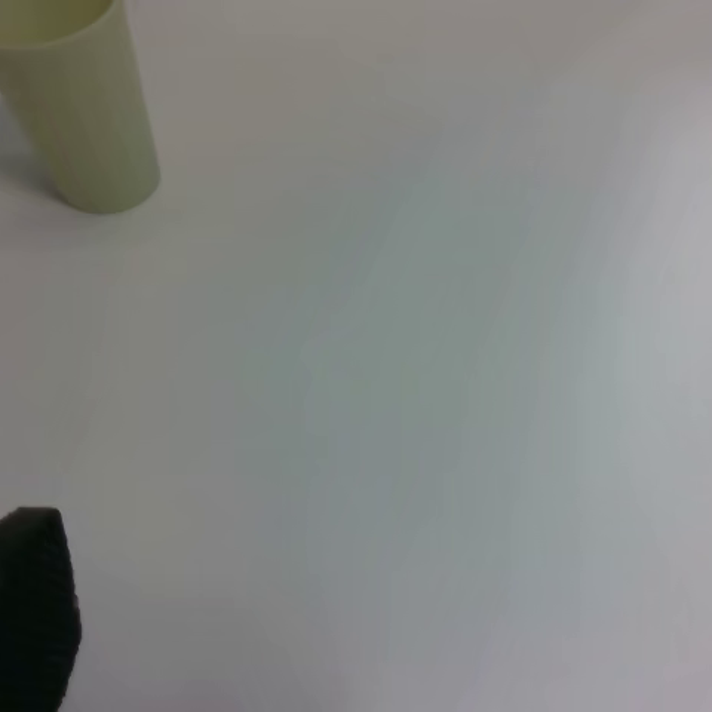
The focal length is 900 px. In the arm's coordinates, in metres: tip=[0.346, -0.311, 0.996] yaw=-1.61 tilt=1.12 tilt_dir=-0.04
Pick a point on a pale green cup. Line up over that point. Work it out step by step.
Pale green cup: pixel (70, 104)
Spot straight below the gripper: below the picture
Gap right in the picture ≈ -0.133 m
Gap up in the picture ≈ 0.257 m
Picture right, in the arm's axes = (cos(yaw), sin(yaw)) = (cos(-1.61), sin(-1.61)) = (-0.039, -0.999)
Picture up, in the arm's axes = (-sin(yaw), cos(yaw)) = (0.999, -0.039)
Move = gap right · picture right + gap up · picture up = -0.133 · (-0.039, -0.999) + 0.257 · (0.999, -0.039) = (0.262, 0.123) m
Goal = tip + move = (0.346, -0.311) + (0.262, 0.123) = (0.608, -0.188) m
Distance to move = √(0.262² + 0.123²) = 0.289 m
Lined up before moving (within 0.02 m)? 0.289 ≥ 0.02, so no
